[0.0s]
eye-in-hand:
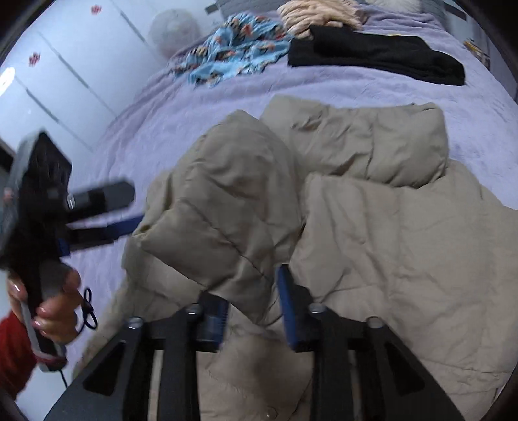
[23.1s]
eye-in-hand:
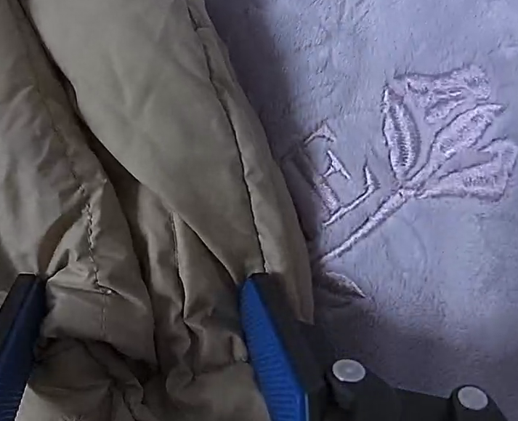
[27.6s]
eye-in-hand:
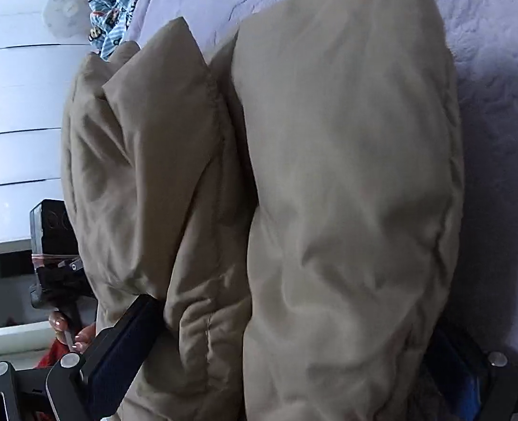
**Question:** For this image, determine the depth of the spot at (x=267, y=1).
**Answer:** Approx. 0.165 metres

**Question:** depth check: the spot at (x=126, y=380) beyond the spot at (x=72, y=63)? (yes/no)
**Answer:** No

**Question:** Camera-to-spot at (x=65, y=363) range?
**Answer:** Approx. 0.069 metres

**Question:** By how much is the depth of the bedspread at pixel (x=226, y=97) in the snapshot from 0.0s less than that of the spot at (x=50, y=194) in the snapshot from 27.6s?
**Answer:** 1.462 metres

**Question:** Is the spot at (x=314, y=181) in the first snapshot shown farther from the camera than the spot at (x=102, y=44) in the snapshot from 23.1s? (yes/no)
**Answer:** Yes

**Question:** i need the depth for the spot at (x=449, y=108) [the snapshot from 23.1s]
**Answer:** Approx. 0.129 metres

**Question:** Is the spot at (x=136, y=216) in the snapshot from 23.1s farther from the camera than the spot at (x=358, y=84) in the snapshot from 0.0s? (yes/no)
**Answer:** No

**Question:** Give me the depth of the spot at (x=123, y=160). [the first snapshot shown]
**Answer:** Approx. 0.454 metres

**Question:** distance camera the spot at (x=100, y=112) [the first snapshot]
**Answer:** Approx. 1.209 metres

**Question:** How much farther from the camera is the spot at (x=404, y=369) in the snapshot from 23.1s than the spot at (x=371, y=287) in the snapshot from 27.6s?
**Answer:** 0.080 metres

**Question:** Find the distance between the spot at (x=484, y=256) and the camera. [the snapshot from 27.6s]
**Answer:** Approx. 0.079 metres

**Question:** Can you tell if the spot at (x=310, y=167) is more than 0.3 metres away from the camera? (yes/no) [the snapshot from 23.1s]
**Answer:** No

